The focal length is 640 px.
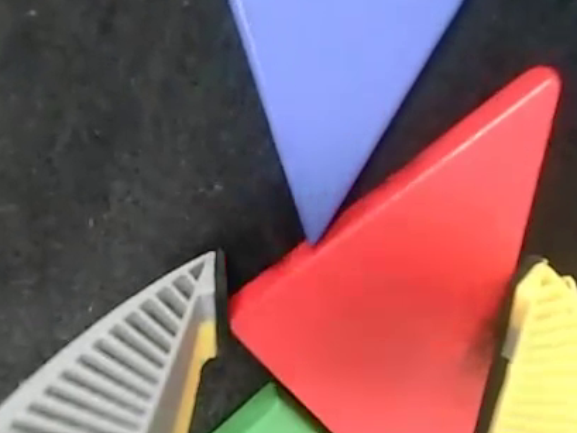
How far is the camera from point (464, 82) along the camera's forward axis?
0.351 ft

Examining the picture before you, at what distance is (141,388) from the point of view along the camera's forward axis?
0.091 m

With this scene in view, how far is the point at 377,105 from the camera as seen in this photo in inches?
4.09

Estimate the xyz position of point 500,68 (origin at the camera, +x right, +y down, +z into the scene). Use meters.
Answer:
(0.035, -0.024, 0.107)

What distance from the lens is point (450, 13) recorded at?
3.92 inches

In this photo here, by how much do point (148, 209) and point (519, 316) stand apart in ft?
0.214

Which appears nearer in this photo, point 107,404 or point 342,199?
point 107,404

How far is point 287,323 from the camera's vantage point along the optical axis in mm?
111

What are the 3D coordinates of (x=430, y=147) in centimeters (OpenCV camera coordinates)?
(2.4, -1.2, 11.0)

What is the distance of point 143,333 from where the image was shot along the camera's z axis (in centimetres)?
10.1

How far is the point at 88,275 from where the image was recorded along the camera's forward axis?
11.6cm

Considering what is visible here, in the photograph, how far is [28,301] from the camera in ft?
0.385

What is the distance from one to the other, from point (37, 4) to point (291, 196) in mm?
52

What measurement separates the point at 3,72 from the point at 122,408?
0.056 metres

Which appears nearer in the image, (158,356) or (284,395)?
(158,356)

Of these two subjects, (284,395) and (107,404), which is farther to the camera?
(284,395)

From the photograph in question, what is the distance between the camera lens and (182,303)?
0.104 m

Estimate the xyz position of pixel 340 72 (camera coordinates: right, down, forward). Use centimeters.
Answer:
(0.8, -2.3, 10.1)

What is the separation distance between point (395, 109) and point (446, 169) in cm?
1.3

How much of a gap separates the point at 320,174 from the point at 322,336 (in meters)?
0.028

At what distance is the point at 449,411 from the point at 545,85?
60mm
